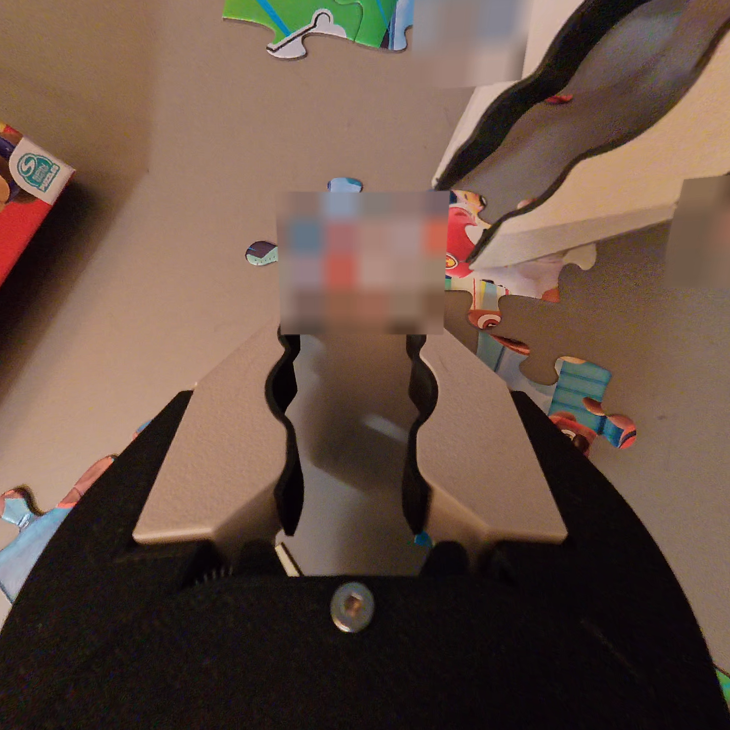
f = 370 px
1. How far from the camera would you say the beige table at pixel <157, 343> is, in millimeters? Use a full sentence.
The beige table at pixel <157, 343> is at a depth of 149 mm.
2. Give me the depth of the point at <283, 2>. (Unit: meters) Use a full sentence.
The point at <283, 2> sits 0.158 m from the camera.
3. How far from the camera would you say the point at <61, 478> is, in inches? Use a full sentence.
The point at <61, 478> sits 5.7 in from the camera.
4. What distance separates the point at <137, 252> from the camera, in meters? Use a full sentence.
The distance between the lens and the point at <137, 252> is 0.151 m.
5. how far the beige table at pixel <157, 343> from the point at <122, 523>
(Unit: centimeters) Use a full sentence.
The beige table at pixel <157, 343> and the point at <122, 523> sit about 10.2 cm from each other.
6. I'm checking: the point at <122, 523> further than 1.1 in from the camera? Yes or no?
yes
